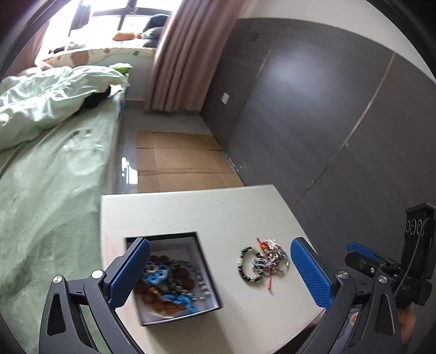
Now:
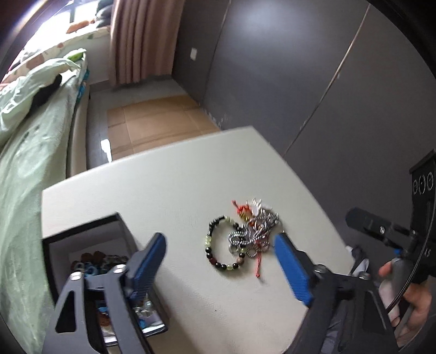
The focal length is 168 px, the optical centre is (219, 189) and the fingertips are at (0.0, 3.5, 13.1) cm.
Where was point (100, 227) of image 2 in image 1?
[177, 239]
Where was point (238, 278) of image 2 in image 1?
[256, 288]
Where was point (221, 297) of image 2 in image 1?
[245, 299]
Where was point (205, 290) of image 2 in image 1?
[235, 292]
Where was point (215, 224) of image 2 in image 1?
[245, 251]
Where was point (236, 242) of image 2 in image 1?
[258, 264]
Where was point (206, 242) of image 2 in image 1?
[239, 261]
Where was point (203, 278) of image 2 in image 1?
[233, 284]
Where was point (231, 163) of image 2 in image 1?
[257, 212]
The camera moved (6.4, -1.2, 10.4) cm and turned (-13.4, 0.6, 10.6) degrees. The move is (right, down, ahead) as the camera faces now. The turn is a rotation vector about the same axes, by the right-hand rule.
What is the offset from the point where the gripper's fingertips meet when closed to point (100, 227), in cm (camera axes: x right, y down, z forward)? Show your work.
Same point in image 1: (177, 239)
Lens distortion: too large to triangulate
Depth: about 13.0 cm
Right of the camera: about -11.4 cm
Down from the camera: about 3.6 cm
From the fingertips = (right, down, depth) - fingertips = (-11.4, 3.6, 13.0) - (0.0, 3.5, 13.1) = (-11.4, 0.1, -0.1) cm
Would closing now pinch that exact spot? no
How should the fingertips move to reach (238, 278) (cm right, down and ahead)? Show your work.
Same point in image 1: (256, 288)
Lens distortion: too large to triangulate
Depth: about 17.9 cm
Right of the camera: about 2.3 cm
Down from the camera: about 10.6 cm
From the fingertips = (right, down, depth) - fingertips = (2.3, 10.6, 17.9) - (0.0, 3.5, 13.1) = (2.3, 7.1, 4.8) cm
Would closing now pinch that exact spot? no
